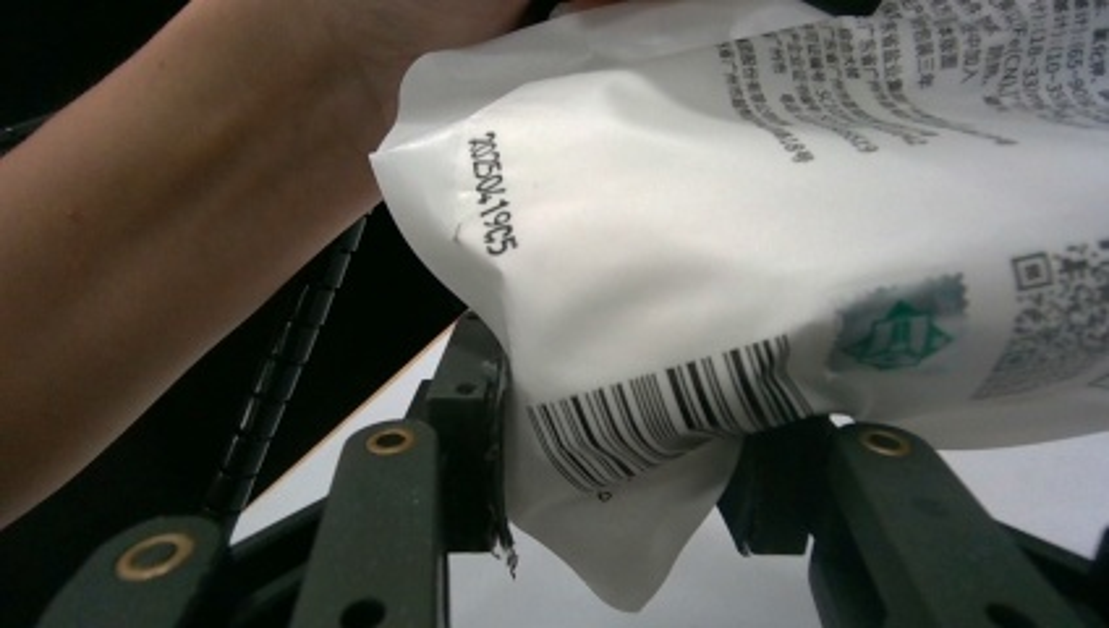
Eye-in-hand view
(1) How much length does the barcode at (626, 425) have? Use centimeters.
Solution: Approximately 3.4 centimetres.
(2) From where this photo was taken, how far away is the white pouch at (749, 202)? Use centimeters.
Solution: Approximately 7.2 centimetres.
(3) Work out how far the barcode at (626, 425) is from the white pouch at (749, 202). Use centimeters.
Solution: Approximately 3.3 centimetres.
